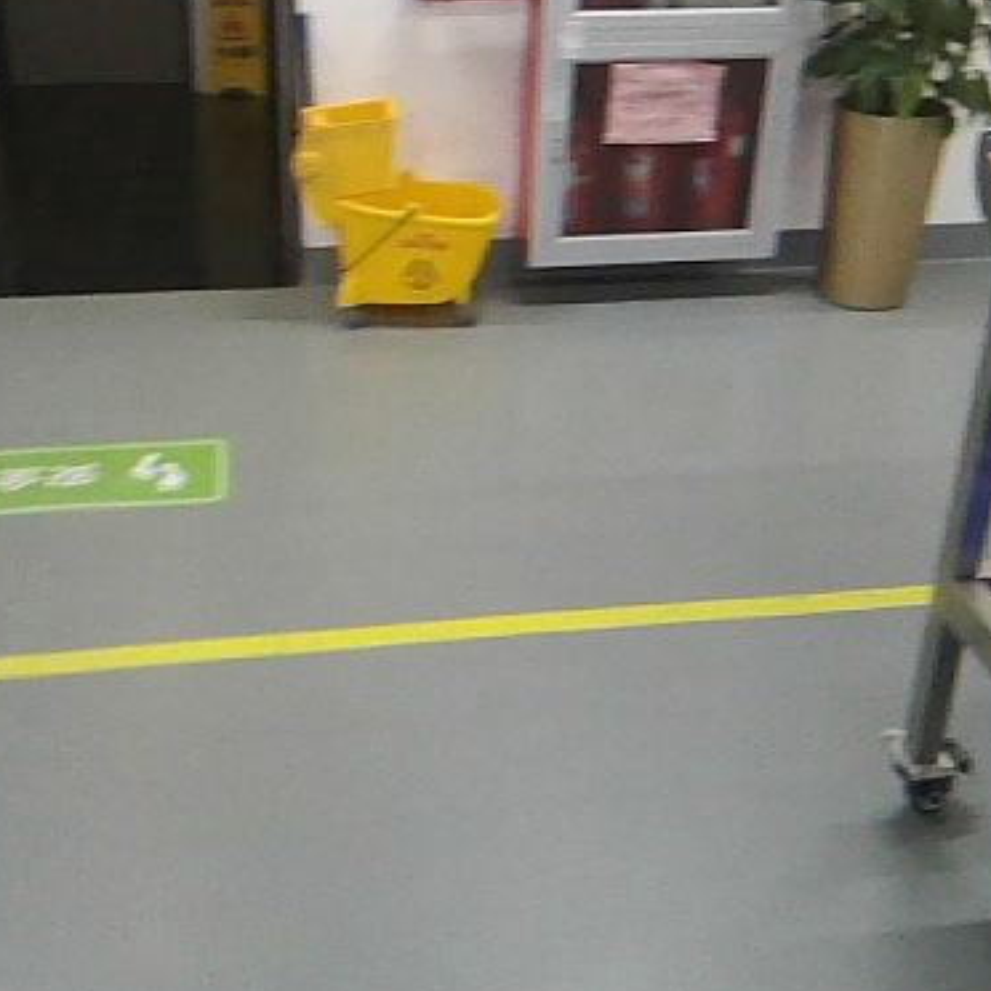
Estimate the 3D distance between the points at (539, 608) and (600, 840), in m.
0.553
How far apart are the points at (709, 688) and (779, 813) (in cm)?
22.3
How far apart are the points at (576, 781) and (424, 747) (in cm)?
23.0
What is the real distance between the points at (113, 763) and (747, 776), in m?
0.937
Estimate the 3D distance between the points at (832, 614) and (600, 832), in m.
0.749
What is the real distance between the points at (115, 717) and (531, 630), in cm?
69.5
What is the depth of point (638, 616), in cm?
226.1
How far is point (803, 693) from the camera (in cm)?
209.7
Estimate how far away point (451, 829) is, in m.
1.845
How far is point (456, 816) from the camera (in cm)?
185.2
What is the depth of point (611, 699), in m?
2.078
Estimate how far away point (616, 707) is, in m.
2.060
